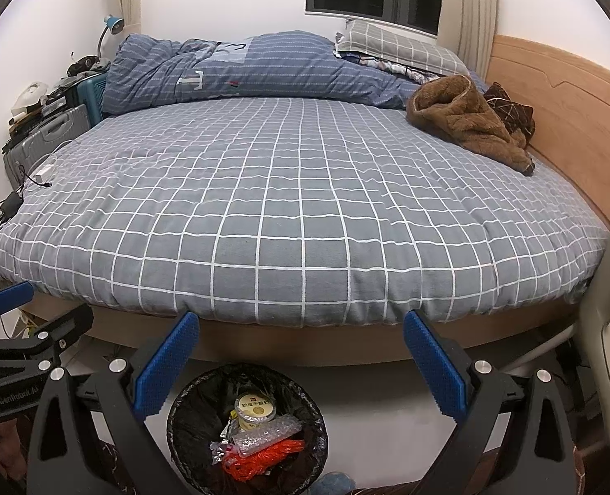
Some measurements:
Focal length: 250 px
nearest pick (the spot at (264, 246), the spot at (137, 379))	the spot at (137, 379)
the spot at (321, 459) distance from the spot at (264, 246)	35.4 cm
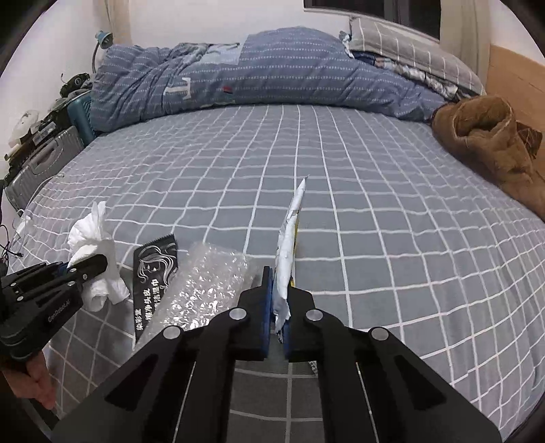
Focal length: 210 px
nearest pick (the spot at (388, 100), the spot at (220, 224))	the spot at (220, 224)
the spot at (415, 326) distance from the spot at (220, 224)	23.7 cm
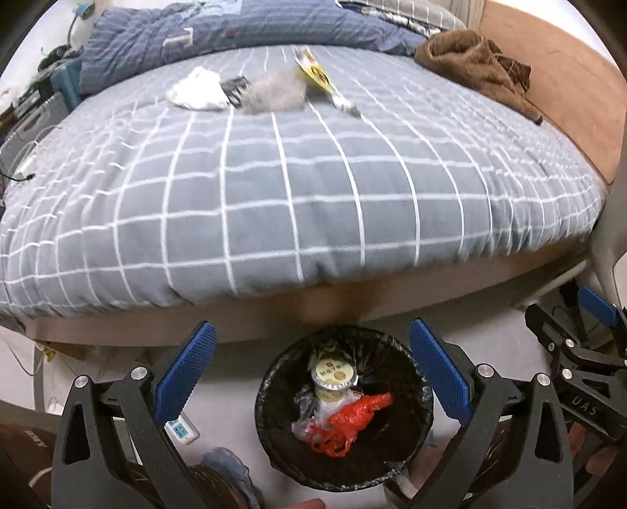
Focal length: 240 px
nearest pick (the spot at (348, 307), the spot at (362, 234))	the spot at (362, 234)
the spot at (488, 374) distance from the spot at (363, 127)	22.9 cm
